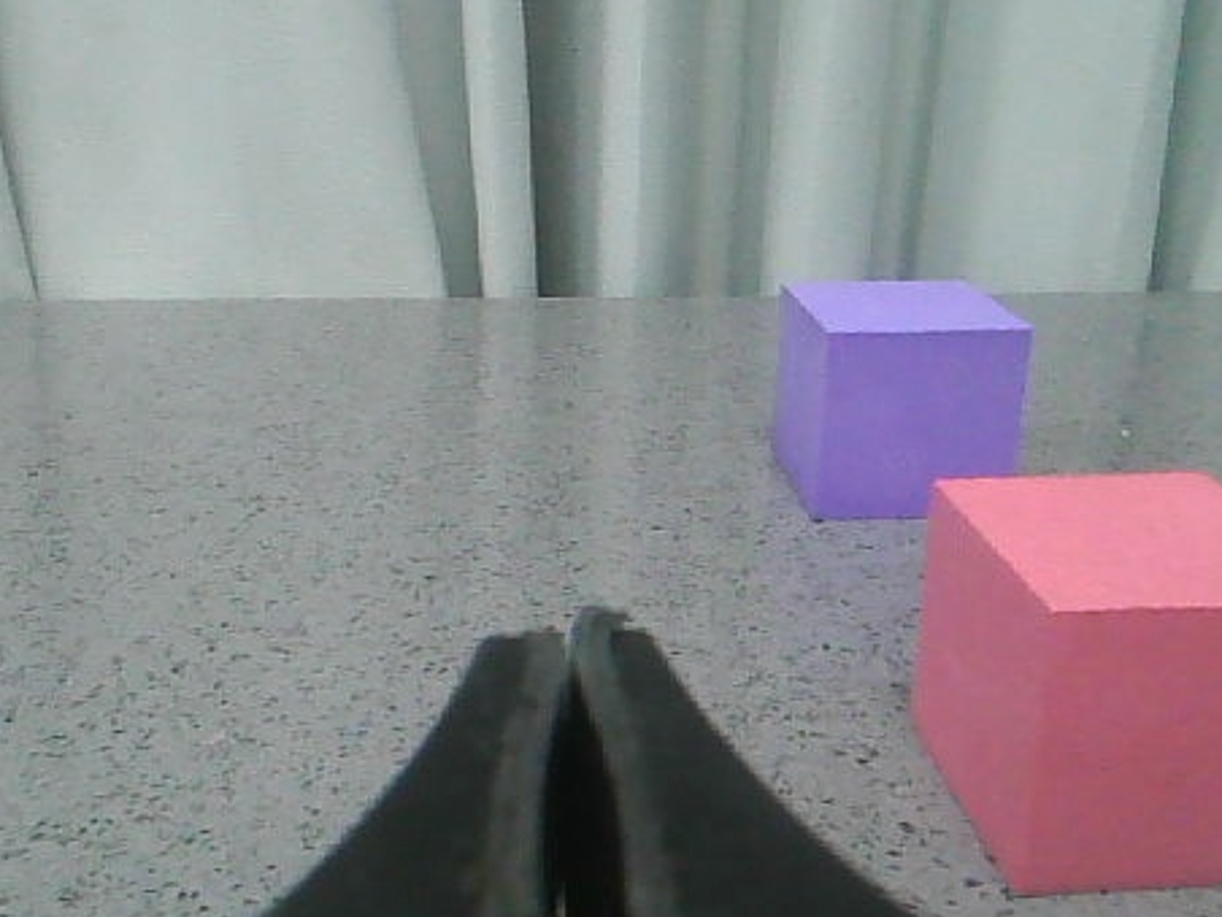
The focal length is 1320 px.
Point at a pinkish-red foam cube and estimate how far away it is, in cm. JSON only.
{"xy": [1144, 661], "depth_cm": 23.1}
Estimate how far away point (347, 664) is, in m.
0.323
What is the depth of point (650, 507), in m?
0.413
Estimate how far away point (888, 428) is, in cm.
39.5
